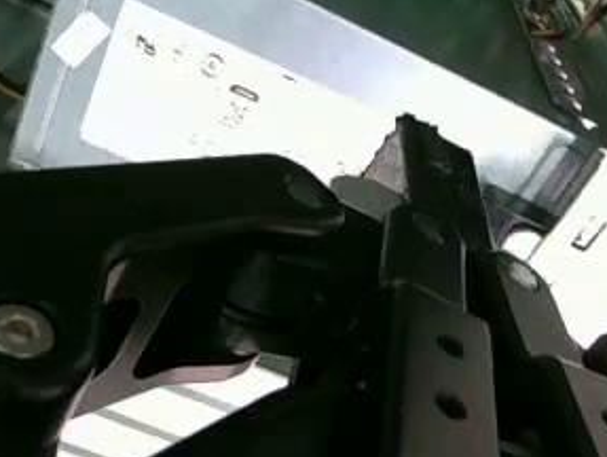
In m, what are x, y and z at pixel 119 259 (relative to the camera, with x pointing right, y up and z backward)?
(-0.020, -0.003, -0.091)

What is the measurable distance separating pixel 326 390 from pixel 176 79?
14.3 cm

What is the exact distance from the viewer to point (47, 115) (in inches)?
8.93

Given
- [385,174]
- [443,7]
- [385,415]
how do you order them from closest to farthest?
1. [385,415]
2. [385,174]
3. [443,7]

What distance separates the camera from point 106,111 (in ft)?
0.738

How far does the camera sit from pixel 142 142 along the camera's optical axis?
0.229m

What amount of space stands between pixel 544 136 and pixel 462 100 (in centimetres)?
2.4

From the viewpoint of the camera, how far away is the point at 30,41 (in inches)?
13.27

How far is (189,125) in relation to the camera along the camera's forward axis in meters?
0.225

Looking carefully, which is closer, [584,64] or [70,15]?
[70,15]

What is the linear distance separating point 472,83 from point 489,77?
0.50 inches

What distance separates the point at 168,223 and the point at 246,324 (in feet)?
0.068

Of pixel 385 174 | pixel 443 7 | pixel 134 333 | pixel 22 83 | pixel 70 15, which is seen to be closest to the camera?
pixel 134 333

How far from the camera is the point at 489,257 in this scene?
0.426 feet

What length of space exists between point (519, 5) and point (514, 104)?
10.4cm

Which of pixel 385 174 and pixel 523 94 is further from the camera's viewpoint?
pixel 523 94

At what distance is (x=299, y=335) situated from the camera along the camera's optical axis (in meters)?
0.114

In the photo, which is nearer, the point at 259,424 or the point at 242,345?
the point at 259,424

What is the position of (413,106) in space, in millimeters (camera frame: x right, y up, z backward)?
(29, 31, -215)

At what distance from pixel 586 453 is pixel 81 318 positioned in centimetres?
5.3

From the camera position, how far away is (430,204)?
0.137 meters

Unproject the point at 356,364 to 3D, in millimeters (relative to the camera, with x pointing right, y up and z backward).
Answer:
(6, -16, -101)

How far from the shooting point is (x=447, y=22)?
0.244 meters
